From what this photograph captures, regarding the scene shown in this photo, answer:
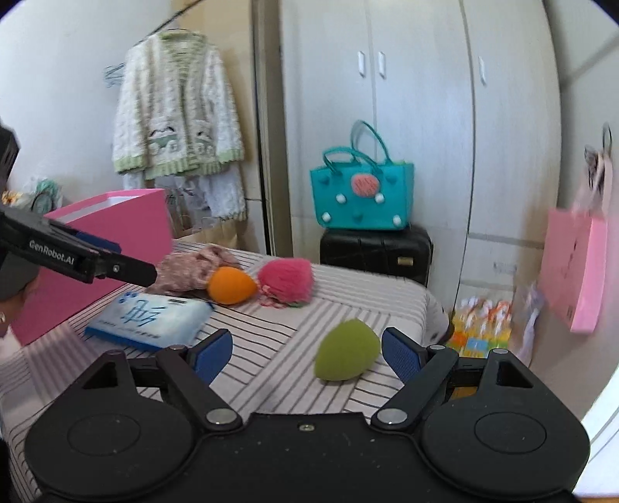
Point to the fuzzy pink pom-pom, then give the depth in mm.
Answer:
(285, 281), 287 mm

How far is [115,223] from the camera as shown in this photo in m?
0.318

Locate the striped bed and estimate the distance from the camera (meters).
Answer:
(271, 348), 0.238 meters

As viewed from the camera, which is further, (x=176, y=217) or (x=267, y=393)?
(x=176, y=217)

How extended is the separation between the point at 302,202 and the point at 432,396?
1124mm

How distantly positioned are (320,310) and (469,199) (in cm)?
85.6

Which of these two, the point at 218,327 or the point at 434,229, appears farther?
the point at 434,229

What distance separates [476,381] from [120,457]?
0.314ft

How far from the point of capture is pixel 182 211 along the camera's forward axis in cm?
159.0

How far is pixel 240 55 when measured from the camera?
1078mm

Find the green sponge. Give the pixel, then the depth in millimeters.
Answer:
(345, 351), 194 millimeters

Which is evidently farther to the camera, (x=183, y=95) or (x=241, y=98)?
(x=241, y=98)

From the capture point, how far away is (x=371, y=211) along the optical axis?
866 millimetres

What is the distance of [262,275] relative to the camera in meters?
0.307

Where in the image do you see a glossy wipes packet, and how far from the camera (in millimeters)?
(149, 317), 256 millimeters

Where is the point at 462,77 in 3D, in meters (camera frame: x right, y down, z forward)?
(0.527, -0.645, 0.704)

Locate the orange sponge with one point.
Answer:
(231, 285)

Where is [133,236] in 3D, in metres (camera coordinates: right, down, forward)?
(-0.241, -0.045, 0.350)

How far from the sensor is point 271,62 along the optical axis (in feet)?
3.616

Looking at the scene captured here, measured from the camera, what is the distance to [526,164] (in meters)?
0.727

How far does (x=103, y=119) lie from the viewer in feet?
3.799

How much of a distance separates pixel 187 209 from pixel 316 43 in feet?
3.744
